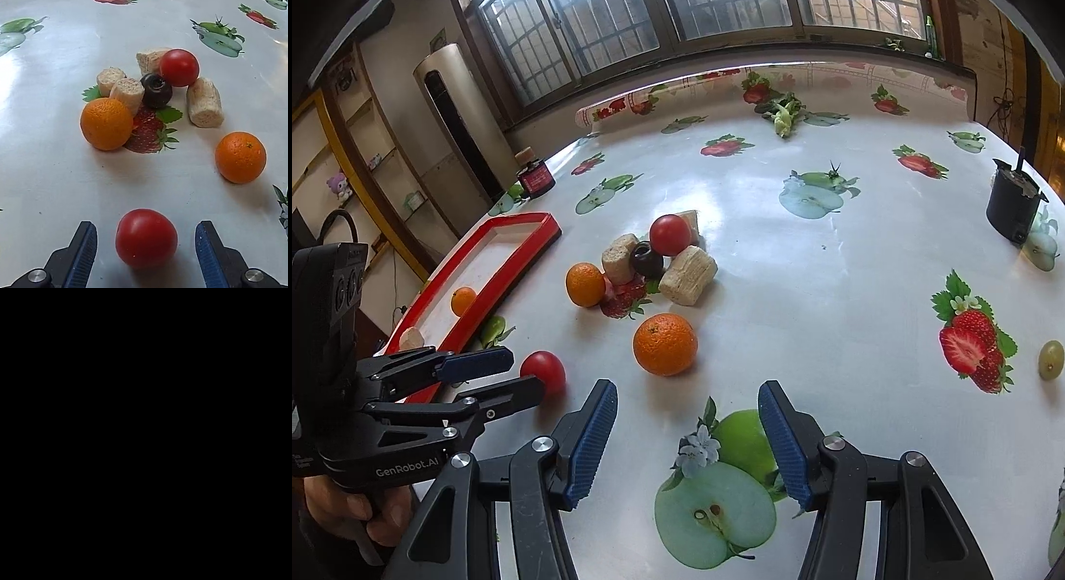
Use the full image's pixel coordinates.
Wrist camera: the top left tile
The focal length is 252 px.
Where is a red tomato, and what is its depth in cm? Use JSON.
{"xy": [146, 238], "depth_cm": 11.6}
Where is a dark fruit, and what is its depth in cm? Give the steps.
Position in the image: (156, 91)
Opposite edges: (156, 73), (158, 109)
Span in the image = √((158 - 156)² + (109 - 73)²) = 36 px
True span ≈ 2.8 cm
Depth = focal length · true span / span in the image = 252 · 2.8 / 36 = 19.6 cm
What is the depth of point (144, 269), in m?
0.13
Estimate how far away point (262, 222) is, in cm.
15.8
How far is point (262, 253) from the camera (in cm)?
14.6
